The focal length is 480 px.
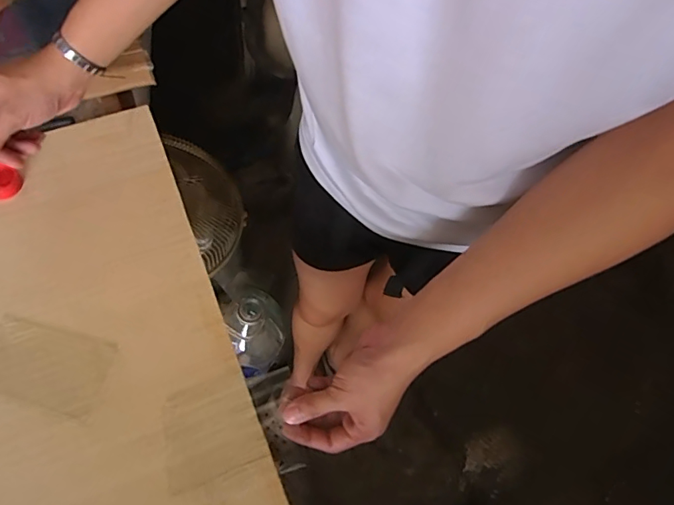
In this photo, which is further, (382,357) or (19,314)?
(19,314)

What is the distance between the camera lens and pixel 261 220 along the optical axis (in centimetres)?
136.5

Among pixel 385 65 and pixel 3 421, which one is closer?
pixel 385 65

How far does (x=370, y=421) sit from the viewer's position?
43.2 centimetres

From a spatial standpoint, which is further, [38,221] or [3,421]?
[38,221]

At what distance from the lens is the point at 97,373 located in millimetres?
443

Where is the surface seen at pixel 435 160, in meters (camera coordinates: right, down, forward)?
(0.066, -0.063, 0.338)

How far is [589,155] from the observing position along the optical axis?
34.1cm

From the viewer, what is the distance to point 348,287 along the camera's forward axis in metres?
0.763

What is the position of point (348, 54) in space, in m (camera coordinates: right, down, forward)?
(0.006, -0.118, 0.287)

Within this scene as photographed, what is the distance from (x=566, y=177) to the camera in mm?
356

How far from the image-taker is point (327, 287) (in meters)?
0.759

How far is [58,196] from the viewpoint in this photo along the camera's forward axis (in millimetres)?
516

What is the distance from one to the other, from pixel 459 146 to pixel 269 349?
72.4cm

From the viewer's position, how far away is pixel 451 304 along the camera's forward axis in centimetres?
39.2

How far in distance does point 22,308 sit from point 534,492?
112.3cm

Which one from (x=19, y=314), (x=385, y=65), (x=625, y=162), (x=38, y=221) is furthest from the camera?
(x=38, y=221)

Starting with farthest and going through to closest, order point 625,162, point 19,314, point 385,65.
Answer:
point 19,314 > point 625,162 > point 385,65

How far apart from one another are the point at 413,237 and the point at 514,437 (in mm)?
881

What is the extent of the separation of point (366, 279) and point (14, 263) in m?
0.484

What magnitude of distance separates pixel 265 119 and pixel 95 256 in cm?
102.9

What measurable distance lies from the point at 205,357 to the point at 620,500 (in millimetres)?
1120

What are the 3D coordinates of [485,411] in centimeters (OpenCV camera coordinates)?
(35.1, 38.1, 120.4)
